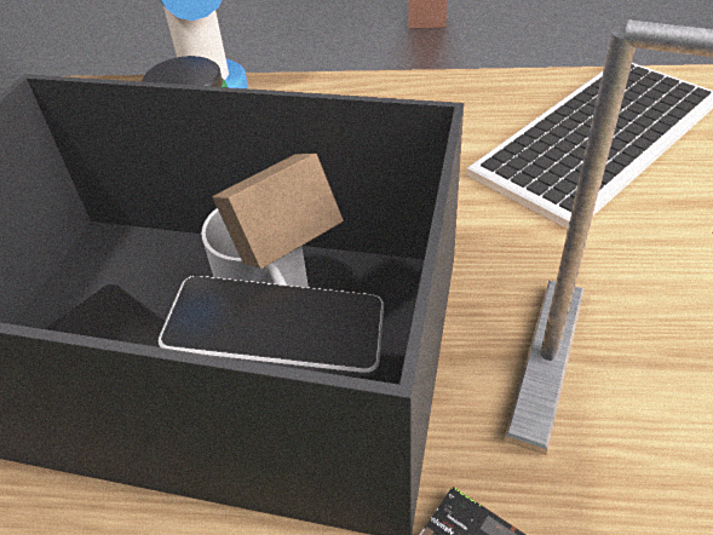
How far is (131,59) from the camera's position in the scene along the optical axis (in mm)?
2262

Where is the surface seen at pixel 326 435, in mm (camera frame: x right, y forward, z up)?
(-17, 360, -90)

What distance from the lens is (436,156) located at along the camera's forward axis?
0.52 meters

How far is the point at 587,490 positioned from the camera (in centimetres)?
45.6

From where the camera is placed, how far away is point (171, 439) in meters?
0.41

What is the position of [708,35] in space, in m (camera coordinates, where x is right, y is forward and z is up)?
(0.168, 0.309, 0.110)

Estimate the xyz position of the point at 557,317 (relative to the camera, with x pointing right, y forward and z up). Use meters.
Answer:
(0.145, 0.479, -0.036)

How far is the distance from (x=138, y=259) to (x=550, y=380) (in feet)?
1.28

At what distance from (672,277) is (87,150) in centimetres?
54.1

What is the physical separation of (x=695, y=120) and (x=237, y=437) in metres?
0.62

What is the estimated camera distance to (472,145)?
2.405ft

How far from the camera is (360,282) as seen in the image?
59.5cm

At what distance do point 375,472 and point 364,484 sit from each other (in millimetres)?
19

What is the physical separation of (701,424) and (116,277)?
504mm

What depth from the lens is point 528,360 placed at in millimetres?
518

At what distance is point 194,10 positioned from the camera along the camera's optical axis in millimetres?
708

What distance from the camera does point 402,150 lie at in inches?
20.70
